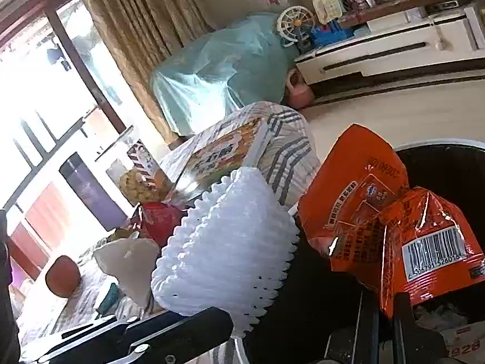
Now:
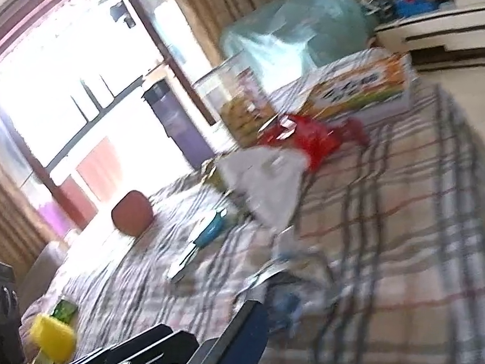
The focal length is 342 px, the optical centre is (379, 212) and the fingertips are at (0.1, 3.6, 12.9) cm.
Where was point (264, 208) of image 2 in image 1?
[129, 289]
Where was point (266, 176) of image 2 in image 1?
[123, 266]
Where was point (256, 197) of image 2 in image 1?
[121, 281]
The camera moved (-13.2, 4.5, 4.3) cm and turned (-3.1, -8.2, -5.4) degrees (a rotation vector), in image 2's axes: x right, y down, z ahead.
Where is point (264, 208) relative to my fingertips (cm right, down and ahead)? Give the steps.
Match in image 1: (129, 289)
Lens distortion: too large to triangulate
Depth by eye ≈ 28.6 cm
Right of the camera ≈ -10.1 cm
Down from the camera ≈ -0.4 cm
Offset = (right, down, depth) - fingertips = (-10.1, -0.4, 28.6) - (0.1, 3.6, 12.9) = (-10.2, -4.0, 15.7) cm
If I closed now, would that point be between the fingertips? no
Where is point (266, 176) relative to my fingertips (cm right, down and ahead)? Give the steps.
Match in image 1: (123, 266)
Lens distortion: too large to triangulate
Depth by eye ≈ 27.7 cm
Right of the camera ≈ -9.6 cm
Down from the camera ≈ -3.1 cm
Offset = (right, down, depth) - fingertips = (-9.6, -3.1, 27.7) - (0.1, 3.6, 12.9) = (-9.7, -6.7, 14.8) cm
If I closed now, would that point be between the fingertips? no
